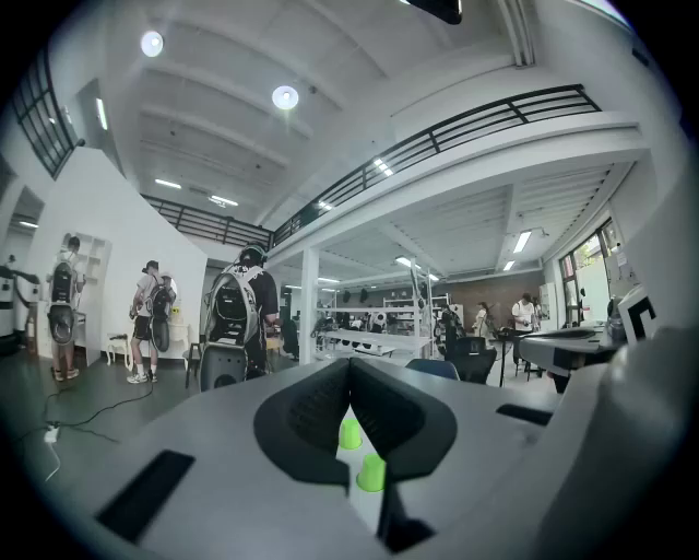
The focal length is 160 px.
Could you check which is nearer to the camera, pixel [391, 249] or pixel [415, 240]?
pixel [415, 240]

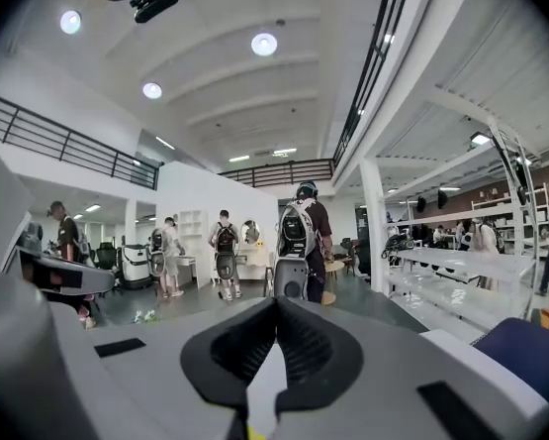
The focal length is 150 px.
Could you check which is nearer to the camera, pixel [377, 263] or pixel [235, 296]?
pixel [377, 263]

